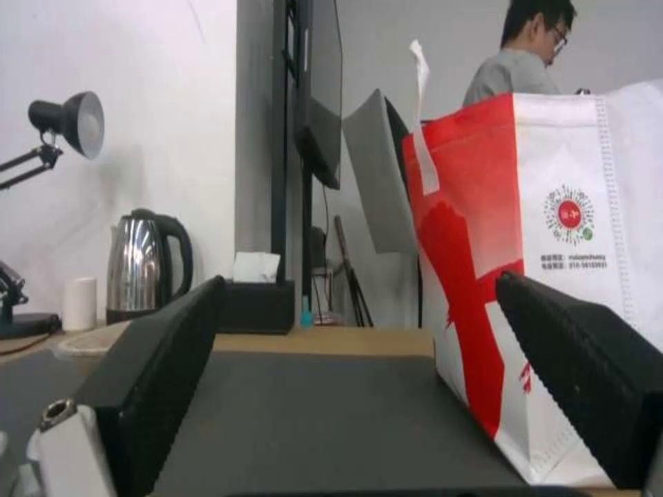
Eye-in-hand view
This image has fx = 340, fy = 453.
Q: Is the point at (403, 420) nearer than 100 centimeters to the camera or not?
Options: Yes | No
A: Yes
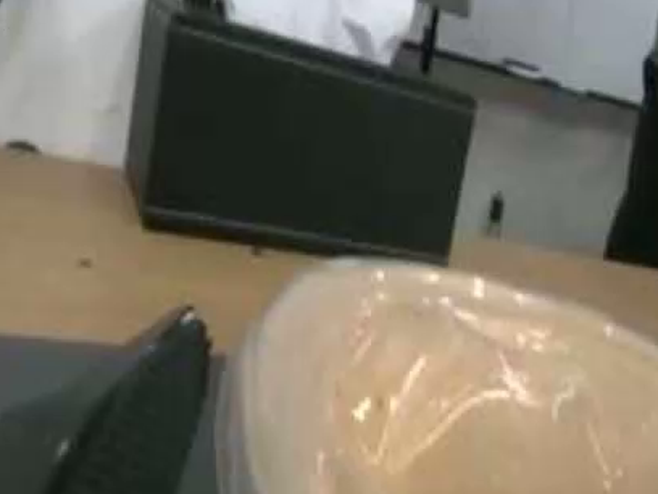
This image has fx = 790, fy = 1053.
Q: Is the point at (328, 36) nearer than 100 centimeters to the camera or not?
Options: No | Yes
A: Yes
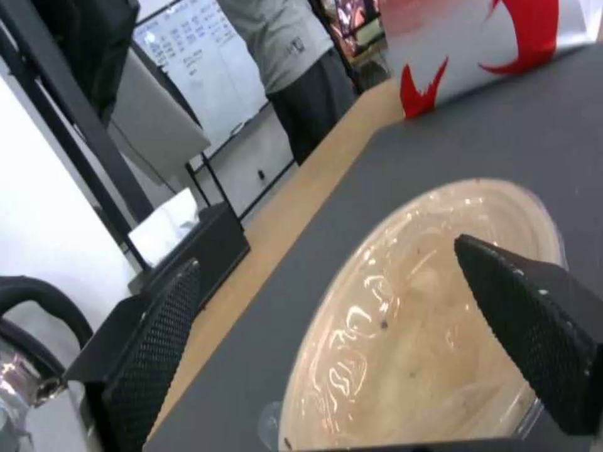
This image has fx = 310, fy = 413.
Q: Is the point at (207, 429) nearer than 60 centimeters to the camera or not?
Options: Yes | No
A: Yes
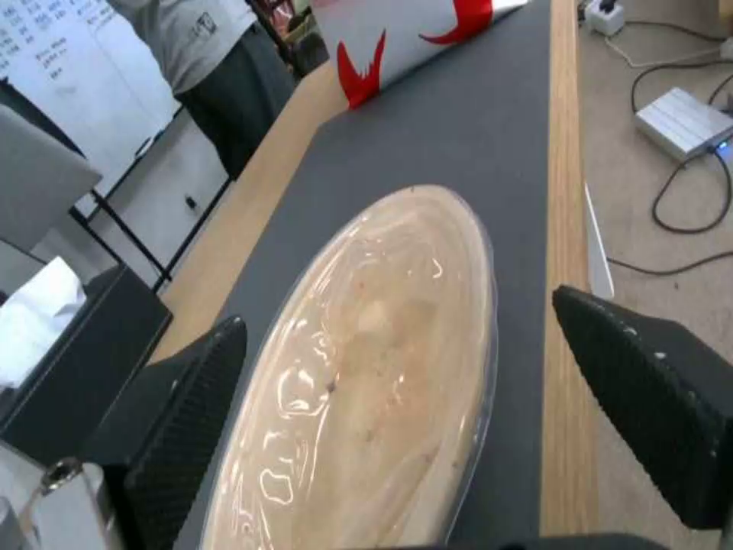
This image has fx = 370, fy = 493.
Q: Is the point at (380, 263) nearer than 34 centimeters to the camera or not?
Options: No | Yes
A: Yes
